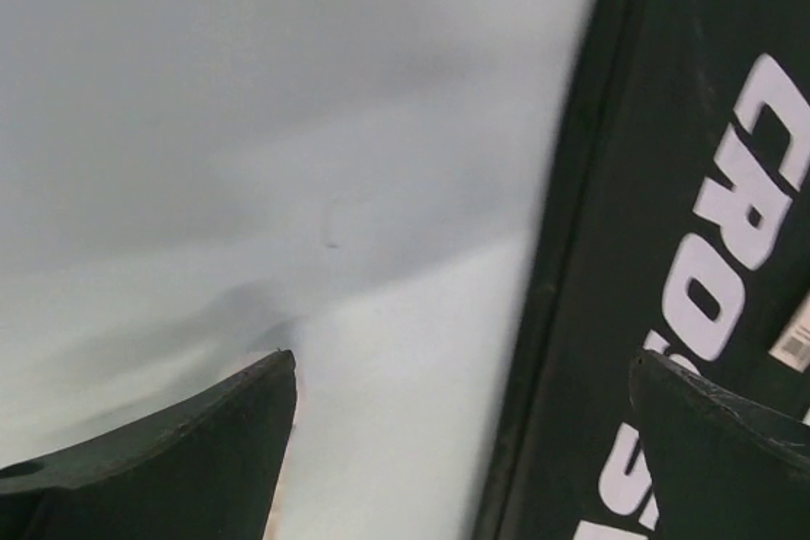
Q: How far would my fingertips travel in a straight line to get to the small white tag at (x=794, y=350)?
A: 21.4 cm
